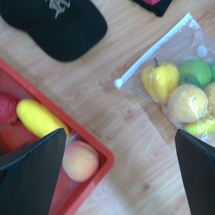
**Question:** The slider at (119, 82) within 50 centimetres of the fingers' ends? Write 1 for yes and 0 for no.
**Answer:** 1

